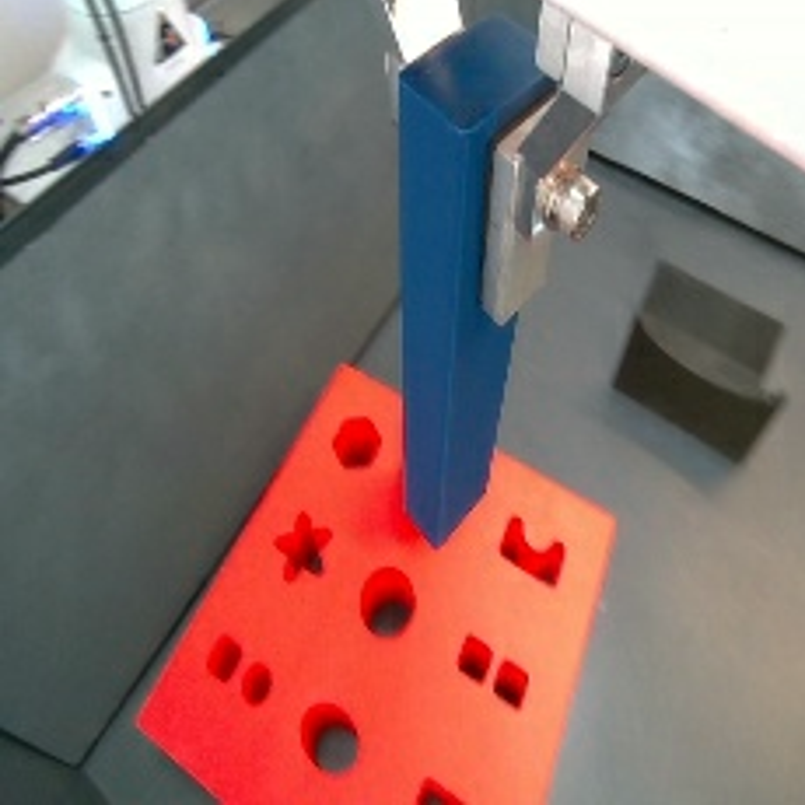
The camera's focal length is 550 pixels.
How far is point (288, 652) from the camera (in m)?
0.35
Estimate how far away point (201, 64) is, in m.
0.43
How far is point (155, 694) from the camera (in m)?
0.33
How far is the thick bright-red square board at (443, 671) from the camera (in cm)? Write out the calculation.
Real size ≈ 23.0 cm
Endpoints: (233, 554), (560, 737)
Size in pixels = √((560 - 233)² + (737 - 554)²) = 375 px
Distance from the camera = focal length · real size / size in pixels = 550 · 23.0 / 375 = 33.7 cm
